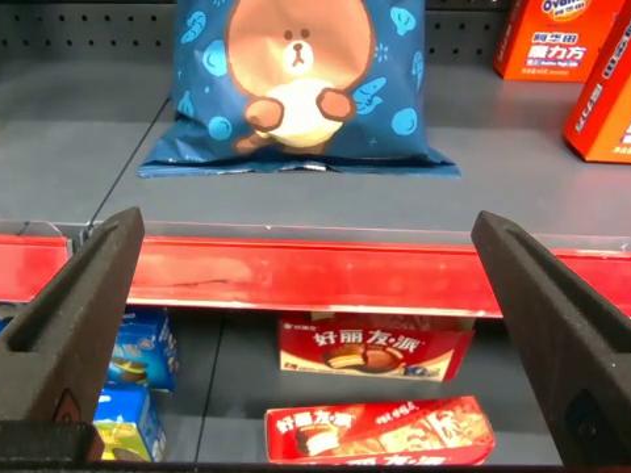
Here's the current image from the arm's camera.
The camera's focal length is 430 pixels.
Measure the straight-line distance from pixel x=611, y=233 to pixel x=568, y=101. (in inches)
It comes to 8.4 inches.
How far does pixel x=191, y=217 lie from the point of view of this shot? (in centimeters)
That's 25.4 centimeters.
